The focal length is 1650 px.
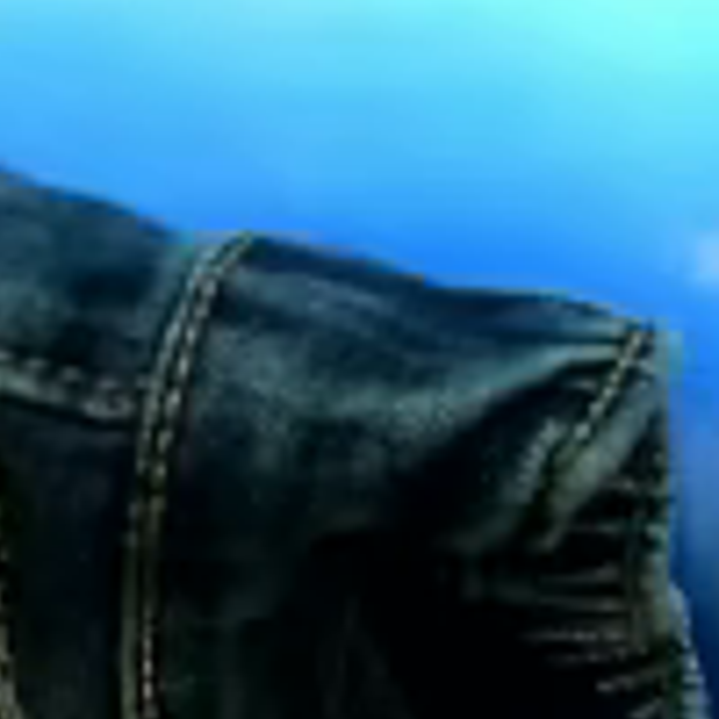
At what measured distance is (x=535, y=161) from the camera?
0.518 feet

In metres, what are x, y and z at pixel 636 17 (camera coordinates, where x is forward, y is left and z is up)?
(0.151, -0.024, 0.030)

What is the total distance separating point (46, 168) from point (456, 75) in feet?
0.139

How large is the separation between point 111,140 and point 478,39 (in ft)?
0.121

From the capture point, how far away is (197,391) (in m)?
0.159

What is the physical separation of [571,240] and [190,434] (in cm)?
4.0

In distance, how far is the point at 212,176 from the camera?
0.163 meters

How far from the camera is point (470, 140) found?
15.8 centimetres

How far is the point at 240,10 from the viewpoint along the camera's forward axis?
6.09 inches

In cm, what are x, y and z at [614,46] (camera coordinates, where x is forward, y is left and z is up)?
(15.2, -2.2, 2.8)

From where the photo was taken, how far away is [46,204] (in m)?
0.167

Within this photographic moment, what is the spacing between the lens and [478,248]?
16.2 cm

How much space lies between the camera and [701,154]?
0.511 ft

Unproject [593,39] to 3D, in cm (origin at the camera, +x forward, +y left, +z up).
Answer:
(15.2, -2.0, 2.8)

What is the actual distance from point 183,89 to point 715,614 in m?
0.077

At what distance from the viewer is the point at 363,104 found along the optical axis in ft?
0.517
